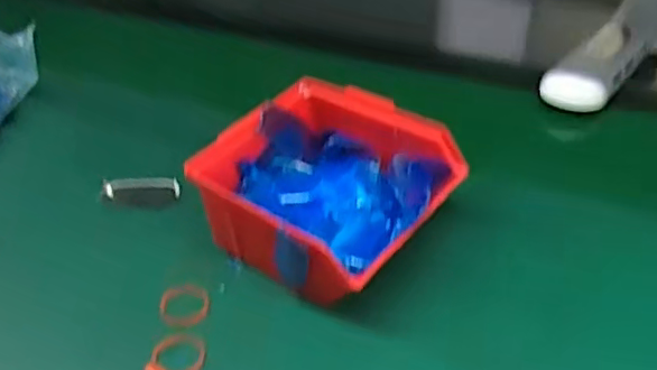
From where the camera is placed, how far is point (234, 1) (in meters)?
1.580

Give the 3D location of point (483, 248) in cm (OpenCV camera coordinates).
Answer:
(10.1, 4.1, 44.6)

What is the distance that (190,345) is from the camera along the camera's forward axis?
0.385 m

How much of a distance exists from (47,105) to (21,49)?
55 millimetres

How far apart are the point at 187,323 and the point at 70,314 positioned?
32.5cm

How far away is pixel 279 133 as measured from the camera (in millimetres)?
466

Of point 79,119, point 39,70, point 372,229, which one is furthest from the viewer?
point 79,119

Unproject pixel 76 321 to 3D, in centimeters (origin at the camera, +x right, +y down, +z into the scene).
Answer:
(-24.9, 13.5, 67.4)

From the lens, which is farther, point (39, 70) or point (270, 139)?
point (39, 70)

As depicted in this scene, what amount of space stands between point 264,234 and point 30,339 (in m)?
0.354

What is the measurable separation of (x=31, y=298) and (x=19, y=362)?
0.060 metres

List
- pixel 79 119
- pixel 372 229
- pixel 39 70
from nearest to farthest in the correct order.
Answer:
pixel 372 229
pixel 39 70
pixel 79 119

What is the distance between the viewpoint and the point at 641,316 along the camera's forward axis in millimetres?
419

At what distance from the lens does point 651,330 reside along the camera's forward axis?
0.414 m

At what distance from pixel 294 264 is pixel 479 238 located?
137 mm

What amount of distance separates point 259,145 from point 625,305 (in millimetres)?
252

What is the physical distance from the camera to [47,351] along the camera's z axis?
639 mm

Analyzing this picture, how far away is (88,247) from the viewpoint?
703 mm

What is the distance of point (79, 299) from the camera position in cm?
67.8

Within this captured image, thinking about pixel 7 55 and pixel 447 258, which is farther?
pixel 7 55

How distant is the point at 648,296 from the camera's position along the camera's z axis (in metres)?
0.424

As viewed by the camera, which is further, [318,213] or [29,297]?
[29,297]

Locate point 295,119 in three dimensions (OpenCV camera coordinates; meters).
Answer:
(-0.023, -0.045, 0.471)
